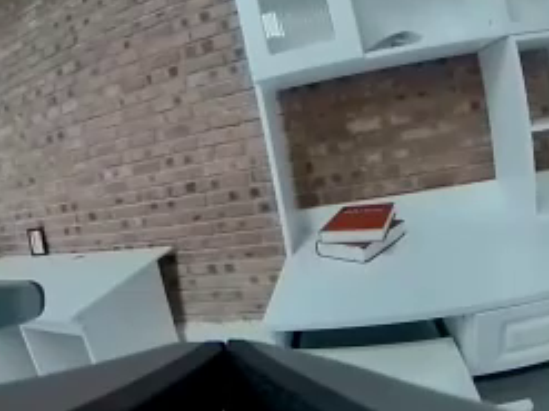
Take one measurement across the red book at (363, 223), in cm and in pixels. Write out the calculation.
True span ≈ 16.6 cm
Endpoints: (327, 223), (390, 223)
Apparent span = 390 - 327 = 63 px
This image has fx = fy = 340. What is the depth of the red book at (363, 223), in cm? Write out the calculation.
Distance = focal length · true span / apparent span = 340 · 16.6 / 63 = 89.6 cm
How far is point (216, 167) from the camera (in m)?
1.30
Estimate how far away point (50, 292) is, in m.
1.07
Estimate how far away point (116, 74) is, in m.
1.37
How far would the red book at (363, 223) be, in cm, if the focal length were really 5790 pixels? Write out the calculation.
Distance = focal length · true span / apparent span = 5790 · 16.6 / 63 = 1525.6 cm
